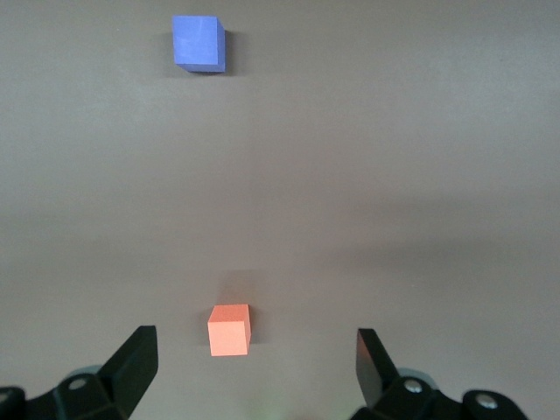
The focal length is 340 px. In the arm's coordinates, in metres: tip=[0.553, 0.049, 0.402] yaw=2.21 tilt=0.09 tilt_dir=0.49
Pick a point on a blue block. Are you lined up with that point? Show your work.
Blue block: pixel (199, 35)
Spot straight below the gripper: (276, 197)
Offset right in the picture ≈ -0.100 m
Offset up in the picture ≈ 0.233 m
Picture right, in the arm's axes = (cos(yaw), sin(yaw)) = (cos(2.21), sin(2.21)) = (-0.597, 0.803)
Picture up, in the arm's axes = (-sin(yaw), cos(yaw)) = (-0.803, -0.597)
Move = offset right × picture right + offset up × picture up = -0.100 × (-0.597, 0.803) + 0.233 × (-0.803, -0.597) = (-0.127, -0.219) m
Target = tip + move = (0.553, 0.049) + (-0.127, -0.219) = (0.426, -0.170) m
Length of the move = √((-0.127)² + (-0.219)²) = 0.253 m
Lined up (within 0.02 m)? 0.253 ≥ 0.02, so no
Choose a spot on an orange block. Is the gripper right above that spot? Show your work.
Orange block: pixel (228, 323)
Spot straight below the gripper: (276, 197)
Offset right in the picture ≈ -0.080 m
Offset up in the picture ≈ -0.198 m
Picture right, in the arm's axes = (cos(yaw), sin(yaw)) = (cos(2.21), sin(2.21)) = (-0.597, 0.803)
Picture up, in the arm's axes = (-sin(yaw), cos(yaw)) = (-0.803, -0.597)
Move = offset right × picture right + offset up × picture up = -0.080 × (-0.597, 0.803) + (-0.198) × (-0.803, -0.597) = (0.207, 0.054) m
Target = tip + move = (0.553, 0.049) + (0.207, 0.054) = (0.760, 0.103) m
Length of the move = √(0.207² + 0.054²) = 0.214 m
Lined up (within 0.02 m)? 0.214 ≥ 0.02, so no
